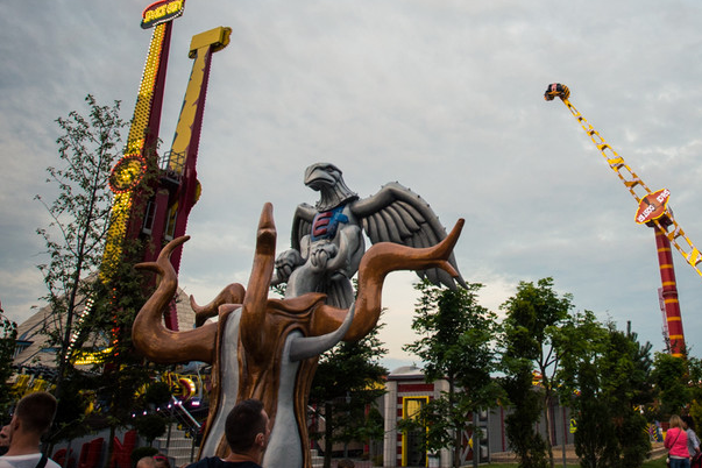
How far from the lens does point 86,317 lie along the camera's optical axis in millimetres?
9094

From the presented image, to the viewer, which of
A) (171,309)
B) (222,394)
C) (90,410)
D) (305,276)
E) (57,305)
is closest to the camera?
(222,394)

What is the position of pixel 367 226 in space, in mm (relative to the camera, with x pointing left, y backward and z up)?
(-229, -8139, 104)

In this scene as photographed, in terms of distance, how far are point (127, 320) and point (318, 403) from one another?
5.81 metres

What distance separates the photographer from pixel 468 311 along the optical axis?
34.5 ft

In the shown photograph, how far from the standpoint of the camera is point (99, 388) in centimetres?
1300

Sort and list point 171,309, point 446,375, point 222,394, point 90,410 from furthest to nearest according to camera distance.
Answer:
1. point 171,309
2. point 90,410
3. point 446,375
4. point 222,394

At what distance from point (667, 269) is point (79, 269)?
52582 millimetres

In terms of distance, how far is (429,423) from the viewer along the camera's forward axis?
9.89 m

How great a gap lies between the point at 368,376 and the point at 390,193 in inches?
296

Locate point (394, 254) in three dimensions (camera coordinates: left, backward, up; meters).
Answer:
(-0.46, -6.32, -0.21)

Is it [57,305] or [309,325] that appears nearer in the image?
[309,325]

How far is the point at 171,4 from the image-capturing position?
28.5 m

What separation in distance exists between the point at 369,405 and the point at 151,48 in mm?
19812

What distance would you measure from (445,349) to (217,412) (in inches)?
205

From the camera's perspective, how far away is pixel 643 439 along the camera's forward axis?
1555 cm

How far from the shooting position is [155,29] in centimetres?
2805

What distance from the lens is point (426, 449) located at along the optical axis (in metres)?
9.53

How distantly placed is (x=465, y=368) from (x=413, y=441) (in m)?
15.2

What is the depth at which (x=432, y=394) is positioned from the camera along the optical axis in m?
23.2

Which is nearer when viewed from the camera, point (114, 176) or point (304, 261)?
point (304, 261)

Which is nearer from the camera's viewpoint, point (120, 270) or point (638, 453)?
point (120, 270)

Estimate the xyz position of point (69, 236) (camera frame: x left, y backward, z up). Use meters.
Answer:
(4.16, -9.01, -0.04)
